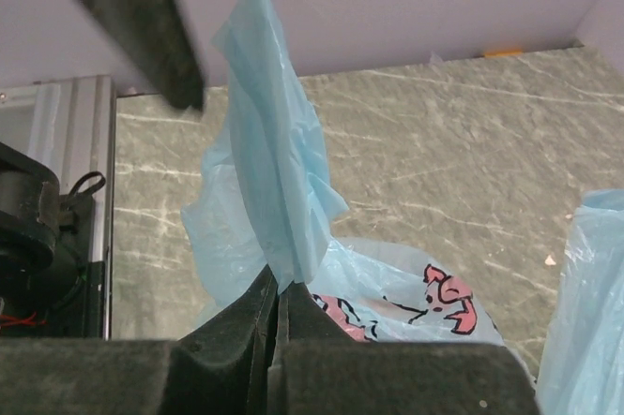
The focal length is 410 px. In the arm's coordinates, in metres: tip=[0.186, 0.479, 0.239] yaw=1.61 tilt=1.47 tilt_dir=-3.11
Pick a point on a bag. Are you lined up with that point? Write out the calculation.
Bag: at (619, 258)
Where the gripper would land, going straight down: (282, 398)
Gap right in the picture ≈ 0.119 m
Gap up in the picture ≈ 0.001 m
Picture right, in the arm's axes = (cos(yaw), sin(yaw)) = (cos(1.61), sin(1.61)) = (-0.039, 0.999)
Picture up, in the arm's axes = (-sin(yaw), cos(yaw)) = (-0.999, -0.039)
Move = gap right · picture right + gap up · picture up = 0.119 · (-0.039, 0.999) + 0.001 · (-0.999, -0.039) = (-0.006, 0.119) m
Goal = tip + move = (0.186, 0.479) + (-0.006, 0.119) = (0.180, 0.598) m
Length of the move = √((-0.006)² + 0.119²) = 0.119 m
Lined up (within 0.02 m)? 0.119 ≥ 0.02, so no
